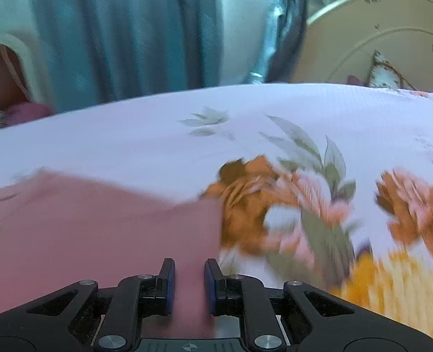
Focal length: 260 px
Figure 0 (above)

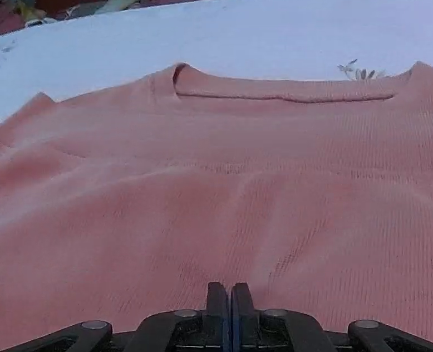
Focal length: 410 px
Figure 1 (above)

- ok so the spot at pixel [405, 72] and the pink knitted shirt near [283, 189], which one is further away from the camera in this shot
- The spot at pixel [405, 72].
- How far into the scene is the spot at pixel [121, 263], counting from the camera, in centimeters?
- 18.8 centimeters.
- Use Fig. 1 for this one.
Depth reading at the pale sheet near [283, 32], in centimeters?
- 34.1 centimeters.
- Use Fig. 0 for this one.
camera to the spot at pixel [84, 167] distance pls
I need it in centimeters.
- 25.6 centimeters.
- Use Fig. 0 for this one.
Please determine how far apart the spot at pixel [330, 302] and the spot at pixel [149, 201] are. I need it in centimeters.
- 17.1 centimeters.
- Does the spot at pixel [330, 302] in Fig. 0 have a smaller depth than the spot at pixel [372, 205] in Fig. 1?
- Yes.
